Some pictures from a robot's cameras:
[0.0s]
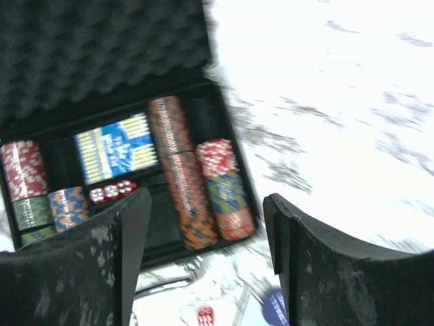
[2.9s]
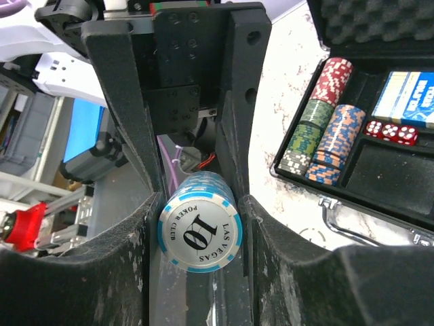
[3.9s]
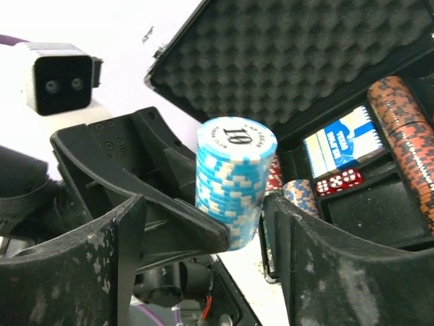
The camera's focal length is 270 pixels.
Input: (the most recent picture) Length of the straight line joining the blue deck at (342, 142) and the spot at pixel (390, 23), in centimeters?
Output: ~14.1 centimeters
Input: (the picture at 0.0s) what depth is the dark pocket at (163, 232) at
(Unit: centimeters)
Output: Around 33.7 centimeters.
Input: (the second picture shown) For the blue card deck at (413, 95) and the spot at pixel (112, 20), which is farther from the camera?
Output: I think the blue card deck at (413, 95).
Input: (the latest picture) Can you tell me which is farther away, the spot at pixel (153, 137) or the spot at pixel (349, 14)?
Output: The more distant is the spot at pixel (349, 14).
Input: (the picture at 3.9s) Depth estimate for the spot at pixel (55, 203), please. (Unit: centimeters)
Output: Approximately 23.2 centimeters.
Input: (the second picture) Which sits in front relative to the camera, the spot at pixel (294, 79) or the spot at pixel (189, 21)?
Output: The spot at pixel (189, 21) is closest.
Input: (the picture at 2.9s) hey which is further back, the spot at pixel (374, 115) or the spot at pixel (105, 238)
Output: Probably the spot at pixel (374, 115).
